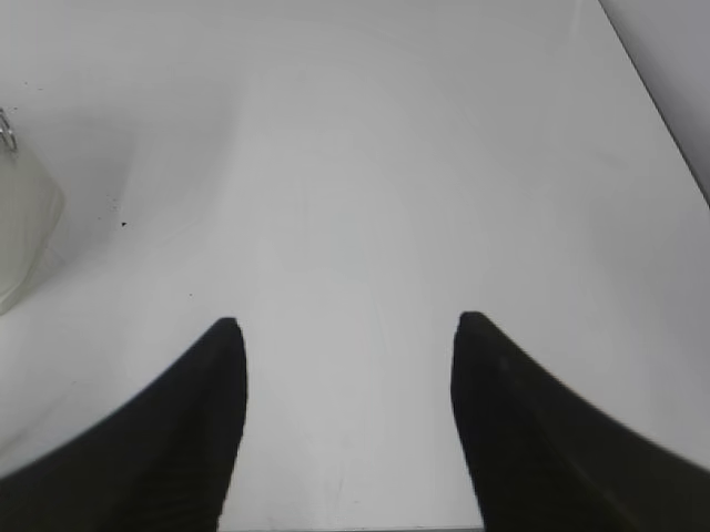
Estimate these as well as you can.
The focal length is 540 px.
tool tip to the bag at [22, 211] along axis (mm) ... 260
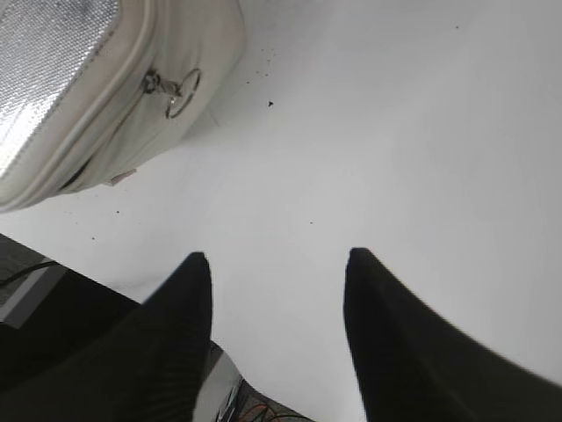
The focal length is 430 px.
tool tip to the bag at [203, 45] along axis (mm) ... 157
